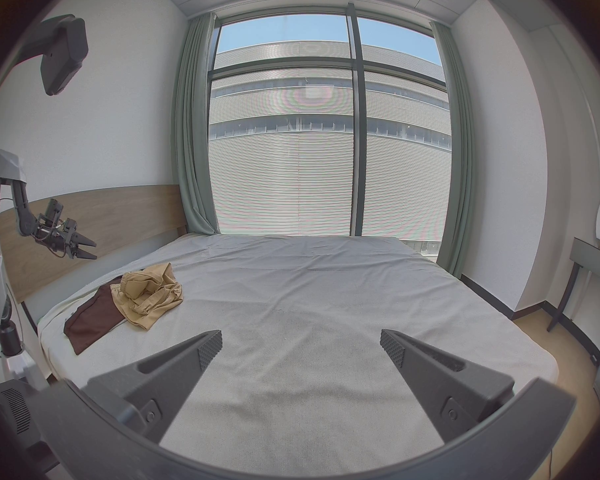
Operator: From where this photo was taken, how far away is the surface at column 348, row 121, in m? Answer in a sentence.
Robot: The surface at column 348, row 121 lies at roughly 1.337 m from the camera.
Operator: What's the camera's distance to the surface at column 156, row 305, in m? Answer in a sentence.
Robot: The surface at column 156, row 305 lies at roughly 0.452 m from the camera.
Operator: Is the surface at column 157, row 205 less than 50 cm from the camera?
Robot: no
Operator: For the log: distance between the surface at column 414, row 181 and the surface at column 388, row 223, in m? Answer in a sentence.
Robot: The vector from the surface at column 414, row 181 to the surface at column 388, row 223 has a length of 0.450 m.
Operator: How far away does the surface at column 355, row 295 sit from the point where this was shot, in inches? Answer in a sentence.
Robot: Relative to the camera, the surface at column 355, row 295 sits at a depth of 23.6 in.
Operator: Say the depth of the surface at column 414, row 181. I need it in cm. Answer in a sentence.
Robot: From the viewpoint of this photo, the surface at column 414, row 181 is 131.1 cm away.
